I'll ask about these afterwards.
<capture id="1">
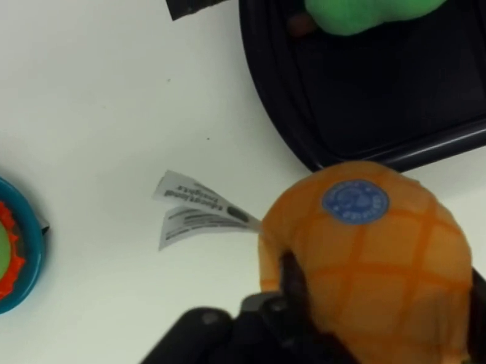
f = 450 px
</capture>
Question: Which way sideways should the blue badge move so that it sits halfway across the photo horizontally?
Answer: left

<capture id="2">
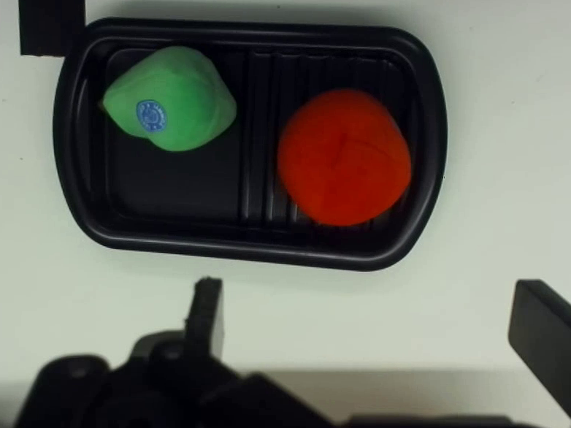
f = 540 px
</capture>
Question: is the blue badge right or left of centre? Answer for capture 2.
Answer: left

